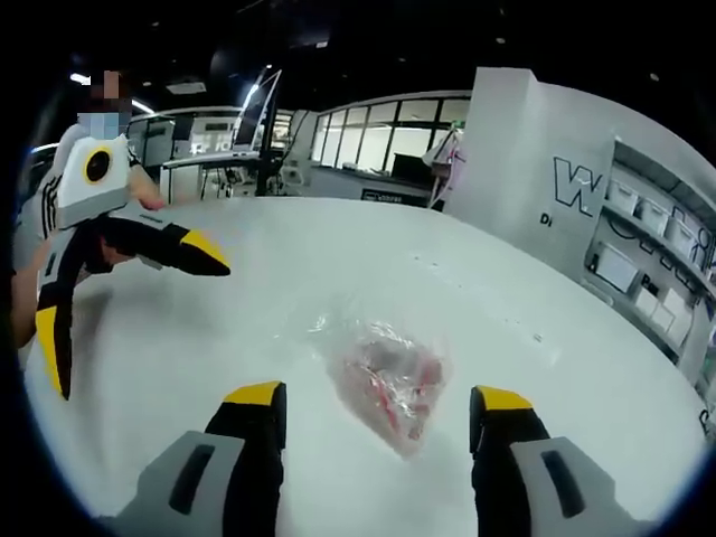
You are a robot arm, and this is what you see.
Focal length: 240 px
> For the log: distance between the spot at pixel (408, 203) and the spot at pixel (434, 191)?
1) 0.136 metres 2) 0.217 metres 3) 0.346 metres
3) 0.346 metres
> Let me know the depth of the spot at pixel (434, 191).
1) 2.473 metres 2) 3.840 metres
1) 2.473 metres
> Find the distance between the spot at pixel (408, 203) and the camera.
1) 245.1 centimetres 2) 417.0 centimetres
1) 245.1 centimetres
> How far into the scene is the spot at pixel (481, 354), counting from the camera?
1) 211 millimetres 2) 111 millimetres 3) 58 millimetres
1) 211 millimetres
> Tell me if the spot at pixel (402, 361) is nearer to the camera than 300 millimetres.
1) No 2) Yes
2) Yes
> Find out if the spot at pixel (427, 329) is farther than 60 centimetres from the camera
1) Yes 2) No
2) No
